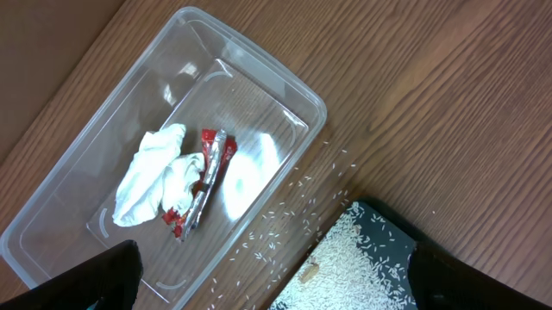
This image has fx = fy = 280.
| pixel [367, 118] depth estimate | 13.6 inches |
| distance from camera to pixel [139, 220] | 13.1 inches |
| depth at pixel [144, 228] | 14.4 inches |
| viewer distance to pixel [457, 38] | 13.5 inches |
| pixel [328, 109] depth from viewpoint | 13.9 inches |
